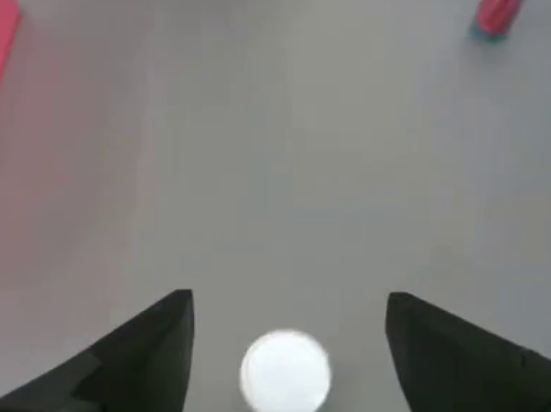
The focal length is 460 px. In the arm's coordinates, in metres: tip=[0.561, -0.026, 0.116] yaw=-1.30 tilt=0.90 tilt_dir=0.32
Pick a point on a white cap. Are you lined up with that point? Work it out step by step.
White cap: at (287, 377)
Going straight down, the gripper lands at: (292, 350)
Error right in the picture: about -0.002 m
Error up in the picture: about -0.008 m
Picture right, in the arm's axes = (cos(yaw), sin(yaw)) = (cos(-1.30), sin(-1.30)) = (0.267, -0.964)
Picture up, in the arm's axes = (-sin(yaw), cos(yaw)) = (0.964, 0.267)
Move = error right * picture right + error up * picture up = -0.002 * (0.267, -0.964) + (-0.008) * (0.964, 0.267) = (-0.008, 0.000) m
Target = tip + move = (0.561, -0.026) + (-0.008, 0.000) = (0.553, -0.026) m
Length of the move = sqrt((-0.008)^2 + 0.000^2) = 0.008 m
Lined up (within 0.02 m)? 0.008 < 0.02, so yes
